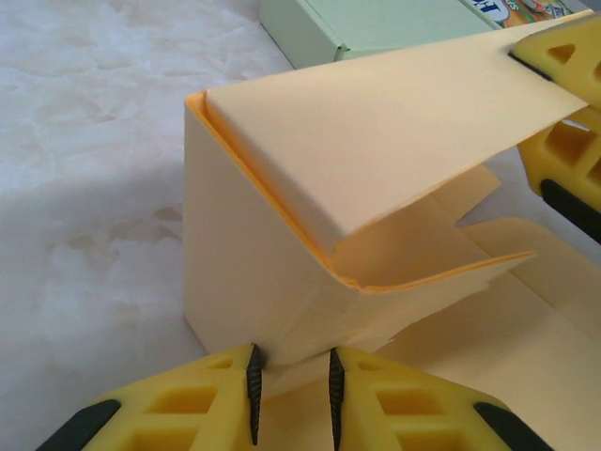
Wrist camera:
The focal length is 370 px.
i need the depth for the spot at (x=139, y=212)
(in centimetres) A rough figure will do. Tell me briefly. About 17 centimetres.
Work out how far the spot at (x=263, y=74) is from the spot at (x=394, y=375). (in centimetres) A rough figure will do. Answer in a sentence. The distance is about 22 centimetres.
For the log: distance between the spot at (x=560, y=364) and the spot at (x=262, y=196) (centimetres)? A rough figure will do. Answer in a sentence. They're about 18 centimetres apart.
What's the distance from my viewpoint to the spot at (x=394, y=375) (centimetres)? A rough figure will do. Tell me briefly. Depth: 7 centimetres.
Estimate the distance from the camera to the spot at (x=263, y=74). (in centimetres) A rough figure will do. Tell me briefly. 25 centimetres from the camera.
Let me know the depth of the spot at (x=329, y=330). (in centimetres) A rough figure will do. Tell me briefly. Depth: 7 centimetres.
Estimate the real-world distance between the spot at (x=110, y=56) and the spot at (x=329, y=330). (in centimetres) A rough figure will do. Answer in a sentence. It's about 23 centimetres.
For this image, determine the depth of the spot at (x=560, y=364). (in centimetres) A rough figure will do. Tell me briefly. 17 centimetres, roughly.
